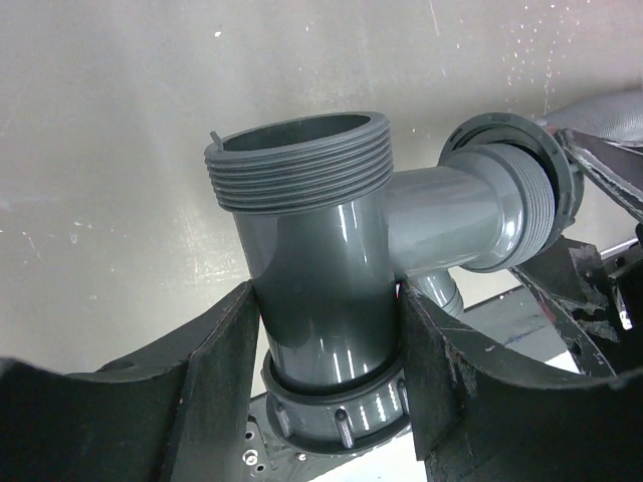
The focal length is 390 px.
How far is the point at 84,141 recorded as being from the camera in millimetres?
249

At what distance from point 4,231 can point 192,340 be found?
234mm

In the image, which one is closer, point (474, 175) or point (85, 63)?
point (474, 175)

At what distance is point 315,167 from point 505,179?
9.3 cm

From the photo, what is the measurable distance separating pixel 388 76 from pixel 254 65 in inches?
4.22

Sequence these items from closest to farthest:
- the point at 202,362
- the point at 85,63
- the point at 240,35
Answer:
the point at 202,362, the point at 85,63, the point at 240,35

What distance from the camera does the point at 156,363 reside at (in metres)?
0.08

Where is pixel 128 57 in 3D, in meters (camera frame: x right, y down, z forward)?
(-0.126, -0.116, 0.245)

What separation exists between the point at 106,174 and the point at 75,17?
0.09m

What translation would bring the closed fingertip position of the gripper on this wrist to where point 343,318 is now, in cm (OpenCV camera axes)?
(0.4, 0.5, -2.9)

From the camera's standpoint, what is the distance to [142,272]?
0.28 metres

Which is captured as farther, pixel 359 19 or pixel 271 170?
pixel 359 19

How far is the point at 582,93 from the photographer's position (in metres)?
0.39

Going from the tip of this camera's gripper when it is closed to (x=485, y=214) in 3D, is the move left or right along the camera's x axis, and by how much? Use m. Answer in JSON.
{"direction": "right", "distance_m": 0.059}

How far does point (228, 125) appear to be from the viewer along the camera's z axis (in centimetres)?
27.8

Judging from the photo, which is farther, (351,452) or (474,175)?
(474,175)

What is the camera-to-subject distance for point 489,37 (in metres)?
0.34

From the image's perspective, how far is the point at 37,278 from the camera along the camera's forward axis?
0.26 metres

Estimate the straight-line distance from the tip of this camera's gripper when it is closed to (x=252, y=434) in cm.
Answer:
26.1

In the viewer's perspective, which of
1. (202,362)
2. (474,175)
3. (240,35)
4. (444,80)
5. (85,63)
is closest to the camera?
(202,362)

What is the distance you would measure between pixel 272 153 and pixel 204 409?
2.39 inches

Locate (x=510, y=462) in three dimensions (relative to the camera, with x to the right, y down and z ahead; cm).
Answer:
(2.8, 3.4, 6.0)

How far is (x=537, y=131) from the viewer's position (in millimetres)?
178

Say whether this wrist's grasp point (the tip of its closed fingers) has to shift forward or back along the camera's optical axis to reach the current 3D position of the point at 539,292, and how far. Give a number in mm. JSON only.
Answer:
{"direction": "forward", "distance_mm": 52}

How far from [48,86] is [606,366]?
1.126 feet

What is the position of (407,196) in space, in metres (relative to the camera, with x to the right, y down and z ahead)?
(0.028, -0.016, 0.135)

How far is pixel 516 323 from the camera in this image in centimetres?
44.5
